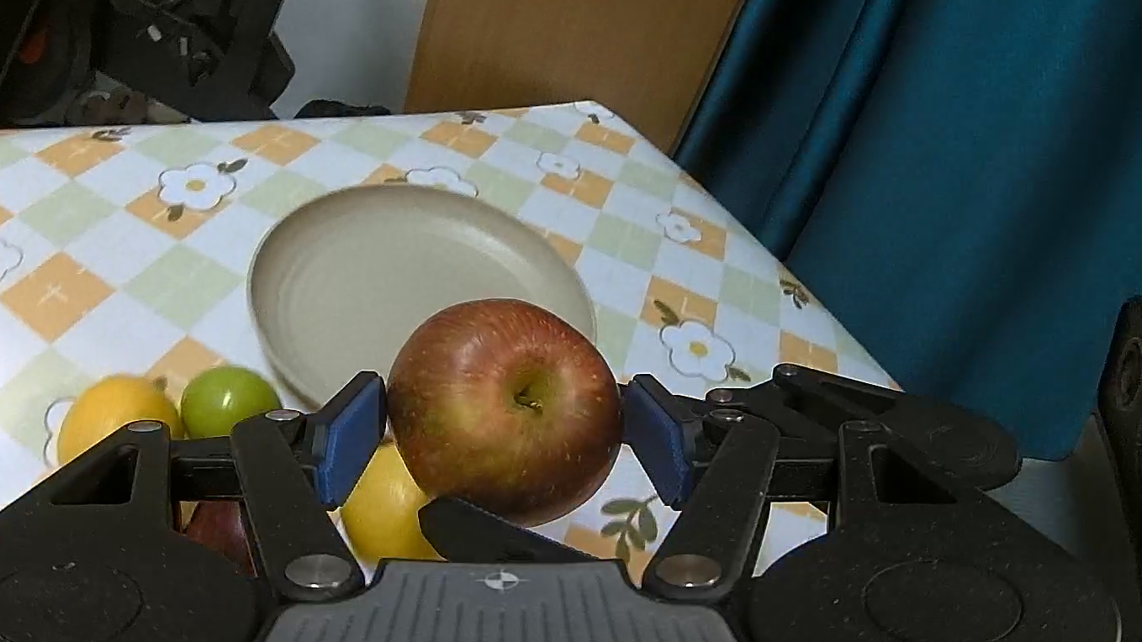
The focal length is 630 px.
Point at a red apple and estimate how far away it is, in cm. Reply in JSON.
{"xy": [504, 402], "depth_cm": 13.9}
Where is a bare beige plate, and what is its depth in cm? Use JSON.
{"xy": [354, 270], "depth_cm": 36.2}
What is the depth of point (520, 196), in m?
0.49
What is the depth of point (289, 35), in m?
1.20
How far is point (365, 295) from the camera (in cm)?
35.0
